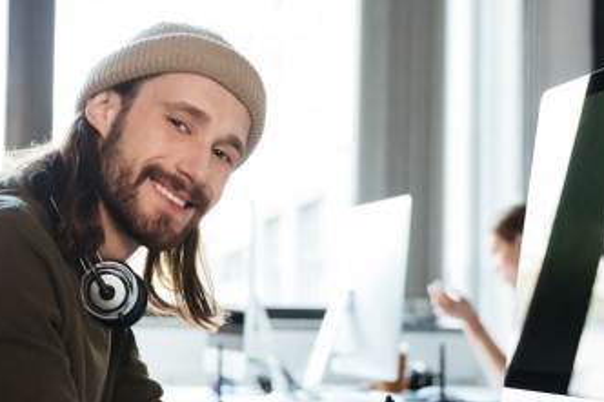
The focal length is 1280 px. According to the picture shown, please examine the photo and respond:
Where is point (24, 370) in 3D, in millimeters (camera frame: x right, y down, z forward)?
(-264, 161, 1211)

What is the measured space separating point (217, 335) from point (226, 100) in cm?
271

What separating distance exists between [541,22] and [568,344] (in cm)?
301

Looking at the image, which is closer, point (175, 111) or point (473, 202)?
point (175, 111)

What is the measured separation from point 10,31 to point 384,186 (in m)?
1.37

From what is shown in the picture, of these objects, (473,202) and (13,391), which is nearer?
(13,391)

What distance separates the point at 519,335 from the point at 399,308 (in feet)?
4.50

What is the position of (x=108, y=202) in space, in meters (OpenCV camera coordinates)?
(-0.25, 0.00, 1.65)

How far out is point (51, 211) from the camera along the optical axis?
58.9 inches

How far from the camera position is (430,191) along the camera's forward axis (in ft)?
14.4

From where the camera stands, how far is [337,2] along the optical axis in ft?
15.1

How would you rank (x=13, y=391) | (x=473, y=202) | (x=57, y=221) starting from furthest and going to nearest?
(x=473, y=202) > (x=57, y=221) > (x=13, y=391)

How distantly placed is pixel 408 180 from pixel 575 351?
9.17 ft

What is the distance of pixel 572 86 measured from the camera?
5.78 ft

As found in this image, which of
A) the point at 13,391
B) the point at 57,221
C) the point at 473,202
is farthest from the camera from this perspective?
the point at 473,202

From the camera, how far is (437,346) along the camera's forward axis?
441 centimetres

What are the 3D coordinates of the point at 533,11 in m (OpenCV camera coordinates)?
(0.79, -0.65, 4.46)

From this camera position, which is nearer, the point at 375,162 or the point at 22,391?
the point at 22,391

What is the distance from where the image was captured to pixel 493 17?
4.53 metres

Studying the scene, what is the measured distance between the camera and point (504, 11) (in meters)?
4.52

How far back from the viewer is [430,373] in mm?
4005

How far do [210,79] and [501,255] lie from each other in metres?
2.42

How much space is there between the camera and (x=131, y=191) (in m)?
1.64
